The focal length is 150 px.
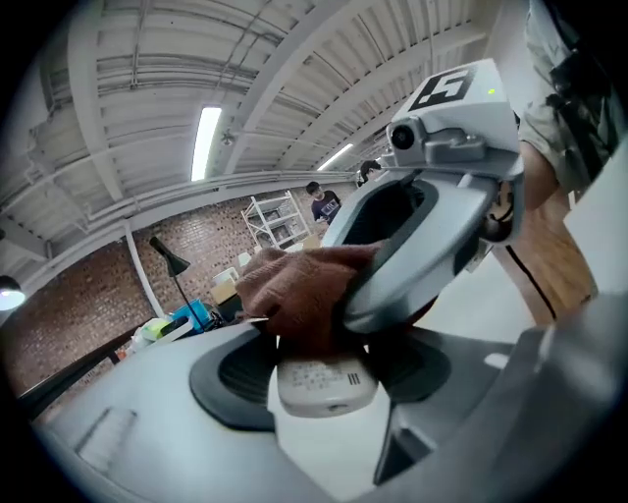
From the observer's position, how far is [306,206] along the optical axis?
4.25 meters

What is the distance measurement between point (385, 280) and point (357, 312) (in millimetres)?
19

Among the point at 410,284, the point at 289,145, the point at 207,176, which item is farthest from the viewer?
the point at 289,145

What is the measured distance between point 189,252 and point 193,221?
595 mm

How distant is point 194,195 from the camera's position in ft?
7.54

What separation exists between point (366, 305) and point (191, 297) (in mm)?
2912

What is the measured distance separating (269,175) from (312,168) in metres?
1.86

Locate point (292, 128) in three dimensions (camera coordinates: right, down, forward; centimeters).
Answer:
(-47.8, -240.9, 247.9)

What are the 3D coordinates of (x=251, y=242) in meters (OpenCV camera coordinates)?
(-1.354, -0.128, 2.940)

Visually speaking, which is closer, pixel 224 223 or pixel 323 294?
pixel 323 294

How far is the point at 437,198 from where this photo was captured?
0.07 metres

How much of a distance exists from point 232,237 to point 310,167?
331.6 cm

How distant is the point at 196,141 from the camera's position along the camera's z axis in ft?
3.67

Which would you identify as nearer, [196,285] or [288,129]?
[196,285]

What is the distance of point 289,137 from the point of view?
271.5cm

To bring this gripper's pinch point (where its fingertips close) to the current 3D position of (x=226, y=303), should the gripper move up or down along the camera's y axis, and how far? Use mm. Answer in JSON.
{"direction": "down", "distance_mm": 197}

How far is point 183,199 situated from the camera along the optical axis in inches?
84.45

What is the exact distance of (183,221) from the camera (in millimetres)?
2118

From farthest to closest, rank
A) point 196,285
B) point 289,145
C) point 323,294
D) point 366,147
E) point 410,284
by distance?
point 366,147
point 289,145
point 196,285
point 323,294
point 410,284

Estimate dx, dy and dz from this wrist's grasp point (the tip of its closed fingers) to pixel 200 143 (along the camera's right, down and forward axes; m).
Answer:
(-1.282, -1.201, 1.067)

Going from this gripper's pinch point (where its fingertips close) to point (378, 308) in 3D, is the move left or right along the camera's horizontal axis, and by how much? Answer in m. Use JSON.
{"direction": "right", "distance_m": 0.019}

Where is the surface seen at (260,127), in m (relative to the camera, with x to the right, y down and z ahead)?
(-0.968, -2.089, 2.048)

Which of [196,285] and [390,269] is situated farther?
[196,285]

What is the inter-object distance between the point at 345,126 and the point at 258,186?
105.09 inches

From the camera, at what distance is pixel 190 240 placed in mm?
2153

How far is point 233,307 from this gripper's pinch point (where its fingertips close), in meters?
0.66

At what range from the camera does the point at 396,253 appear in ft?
0.21
